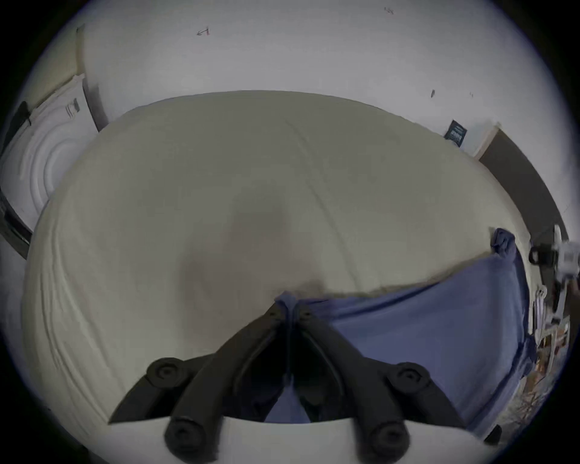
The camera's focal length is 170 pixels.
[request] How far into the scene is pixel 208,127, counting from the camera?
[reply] 25.6 centimeters
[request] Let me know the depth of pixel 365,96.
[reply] 51.0 centimeters
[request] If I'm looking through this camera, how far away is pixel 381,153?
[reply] 26.4 centimeters
